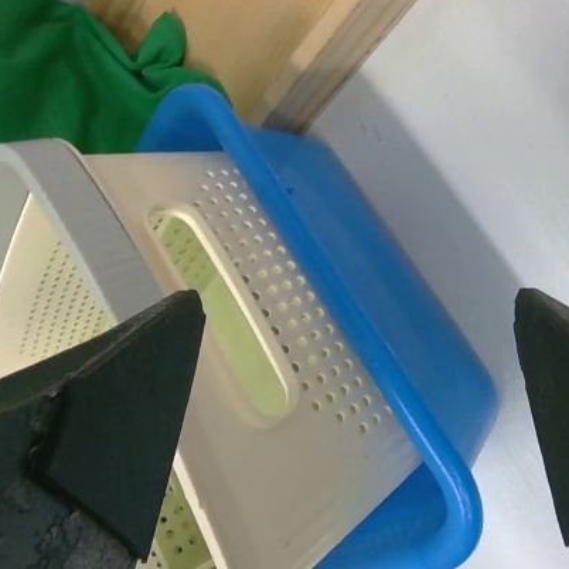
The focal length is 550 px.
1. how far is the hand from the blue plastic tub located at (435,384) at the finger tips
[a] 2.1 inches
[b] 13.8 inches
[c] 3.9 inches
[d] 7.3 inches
[d] 7.3 inches
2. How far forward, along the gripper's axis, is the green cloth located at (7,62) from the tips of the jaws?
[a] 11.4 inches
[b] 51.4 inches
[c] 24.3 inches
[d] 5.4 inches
[a] 11.4 inches
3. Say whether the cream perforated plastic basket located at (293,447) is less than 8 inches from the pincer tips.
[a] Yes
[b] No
[a] Yes
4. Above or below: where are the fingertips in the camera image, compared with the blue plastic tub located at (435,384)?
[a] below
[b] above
[b] above
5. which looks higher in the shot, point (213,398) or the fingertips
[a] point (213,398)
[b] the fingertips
[b] the fingertips
